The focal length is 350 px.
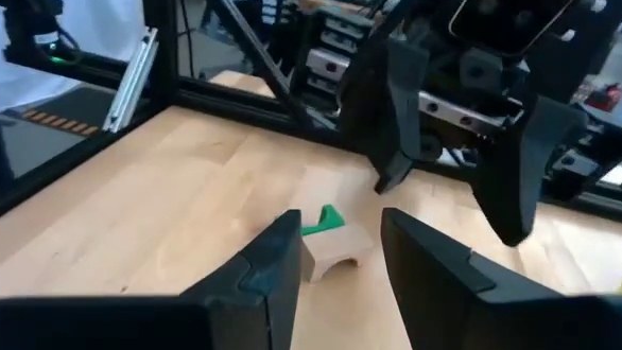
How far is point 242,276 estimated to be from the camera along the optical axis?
0.212 feet

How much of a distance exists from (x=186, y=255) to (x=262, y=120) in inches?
10.28

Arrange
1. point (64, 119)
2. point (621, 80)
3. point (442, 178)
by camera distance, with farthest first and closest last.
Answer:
1. point (621, 80)
2. point (64, 119)
3. point (442, 178)

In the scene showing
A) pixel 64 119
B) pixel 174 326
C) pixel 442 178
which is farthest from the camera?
pixel 64 119

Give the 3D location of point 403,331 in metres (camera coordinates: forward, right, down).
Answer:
(0.273, 0.073, 0.123)

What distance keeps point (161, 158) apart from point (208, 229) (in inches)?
5.32

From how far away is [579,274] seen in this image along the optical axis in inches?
14.22

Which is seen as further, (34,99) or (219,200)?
(34,99)

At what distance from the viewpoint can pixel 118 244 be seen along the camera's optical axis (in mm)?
295

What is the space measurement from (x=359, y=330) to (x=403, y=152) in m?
0.181

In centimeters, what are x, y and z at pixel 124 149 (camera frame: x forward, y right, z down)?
(41.2, -22.6, -3.2)

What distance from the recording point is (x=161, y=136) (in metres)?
0.449

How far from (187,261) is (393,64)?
0.232m

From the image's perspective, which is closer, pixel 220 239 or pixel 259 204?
pixel 220 239

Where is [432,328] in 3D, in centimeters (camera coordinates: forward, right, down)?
(7.5, 2.6, 3.3)

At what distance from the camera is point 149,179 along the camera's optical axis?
0.373 meters

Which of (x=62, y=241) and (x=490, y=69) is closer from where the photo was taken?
(x=490, y=69)

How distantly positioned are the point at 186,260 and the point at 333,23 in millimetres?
224

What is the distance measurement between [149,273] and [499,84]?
0.281 metres

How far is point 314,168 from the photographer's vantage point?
0.445 metres

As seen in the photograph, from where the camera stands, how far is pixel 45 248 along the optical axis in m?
0.279

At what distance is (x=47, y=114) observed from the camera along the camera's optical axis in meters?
1.973

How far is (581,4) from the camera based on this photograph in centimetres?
17.7
